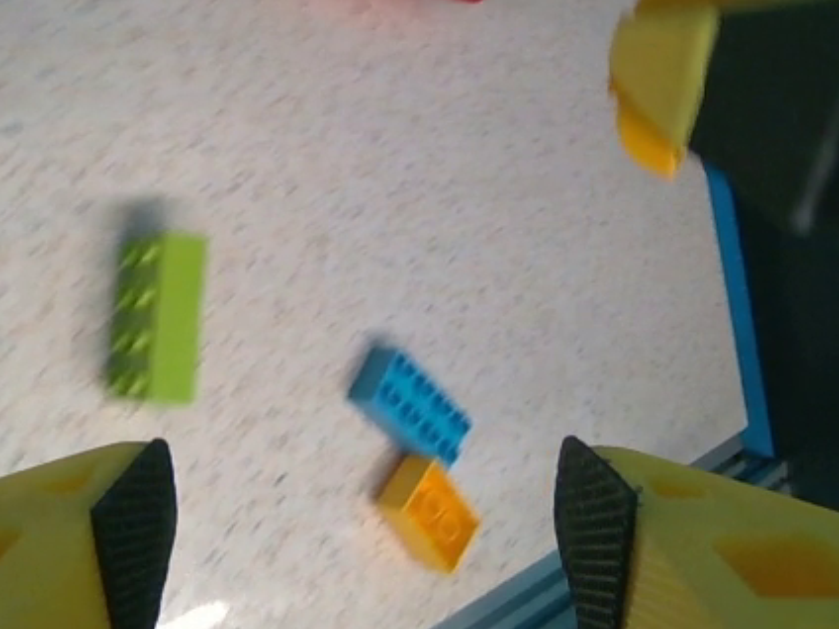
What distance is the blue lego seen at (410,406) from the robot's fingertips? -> 284 mm
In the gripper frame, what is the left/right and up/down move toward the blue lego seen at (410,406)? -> 21 mm to the right, 182 mm down
